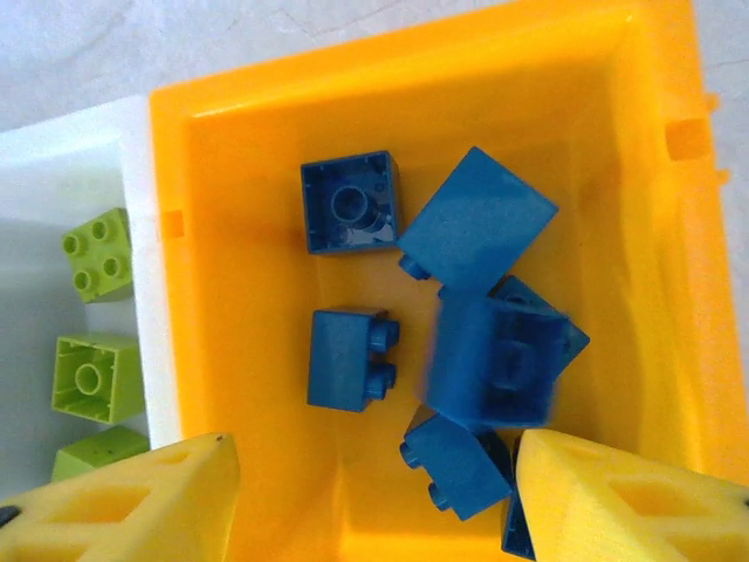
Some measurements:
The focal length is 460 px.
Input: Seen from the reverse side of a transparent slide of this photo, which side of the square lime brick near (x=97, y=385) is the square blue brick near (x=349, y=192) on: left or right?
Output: left
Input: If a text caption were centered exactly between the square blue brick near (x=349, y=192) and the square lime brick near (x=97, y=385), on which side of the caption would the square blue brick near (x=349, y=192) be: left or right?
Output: right
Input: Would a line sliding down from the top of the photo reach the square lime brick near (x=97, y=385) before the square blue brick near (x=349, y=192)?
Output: no
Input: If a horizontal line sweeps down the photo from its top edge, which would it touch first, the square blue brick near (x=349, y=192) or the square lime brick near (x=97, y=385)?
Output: the square blue brick
